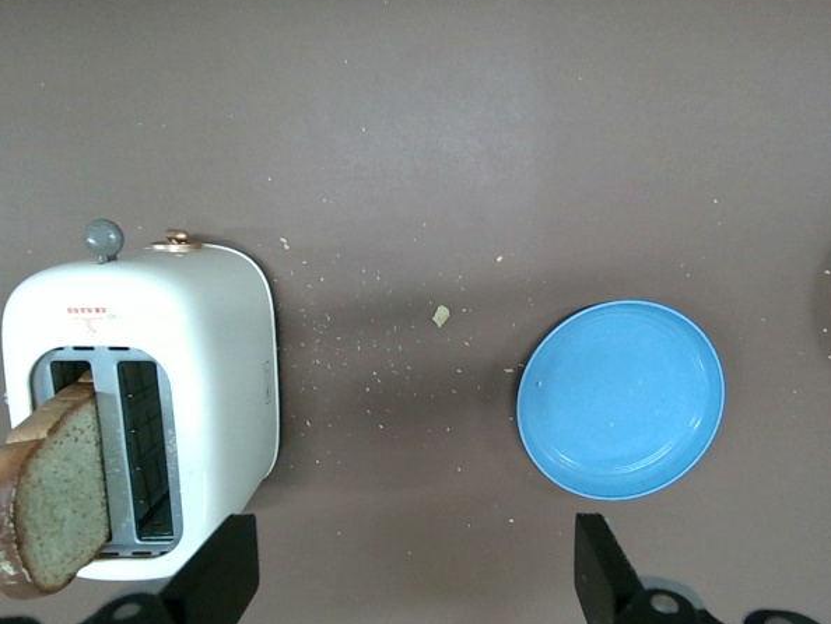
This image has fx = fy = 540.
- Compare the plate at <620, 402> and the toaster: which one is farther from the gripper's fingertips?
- The plate
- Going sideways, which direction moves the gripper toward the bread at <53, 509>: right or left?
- Left
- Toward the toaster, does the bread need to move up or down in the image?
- Up
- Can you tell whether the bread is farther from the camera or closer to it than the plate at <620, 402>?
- Closer
